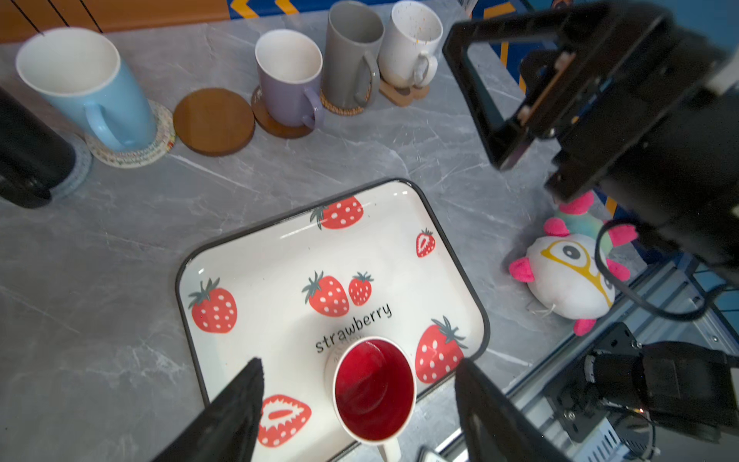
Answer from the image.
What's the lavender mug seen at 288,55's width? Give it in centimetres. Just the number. 8.0
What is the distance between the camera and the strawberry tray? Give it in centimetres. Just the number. 36.3
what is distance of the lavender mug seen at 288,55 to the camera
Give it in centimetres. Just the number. 36.8
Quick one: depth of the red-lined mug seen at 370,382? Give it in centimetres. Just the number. 31.5
